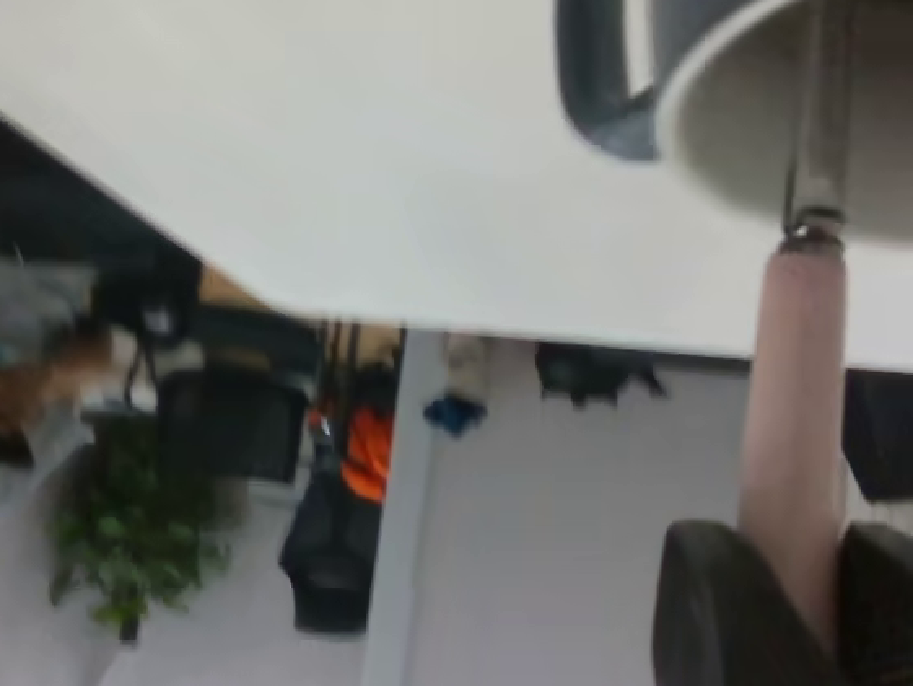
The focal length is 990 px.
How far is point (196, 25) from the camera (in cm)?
28.8
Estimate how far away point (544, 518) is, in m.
1.36
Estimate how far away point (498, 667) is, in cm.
135.3
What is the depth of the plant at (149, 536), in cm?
422.8
